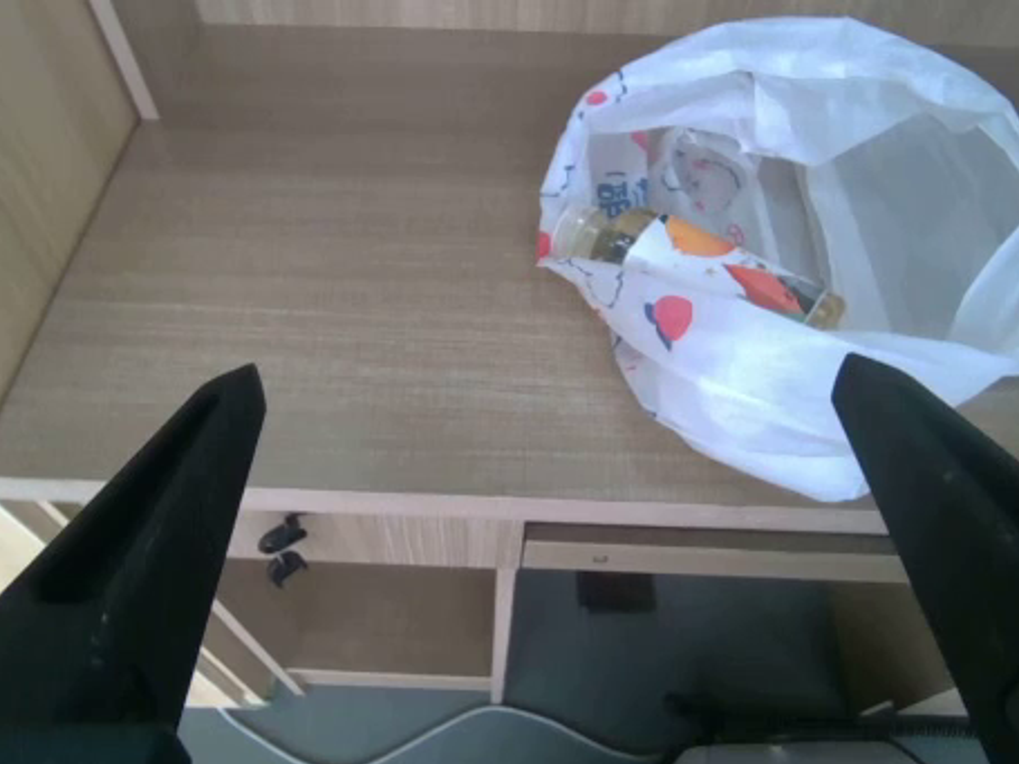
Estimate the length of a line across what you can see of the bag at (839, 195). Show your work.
Actual span ≈ 26.0 cm
Opposite edges: (624, 378), (978, 78)
Apparent span = sqrt((978 - 624)^2 + (378 - 78)^2) = 464 px
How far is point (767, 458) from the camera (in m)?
0.393
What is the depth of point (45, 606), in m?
0.079
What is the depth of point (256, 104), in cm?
60.4
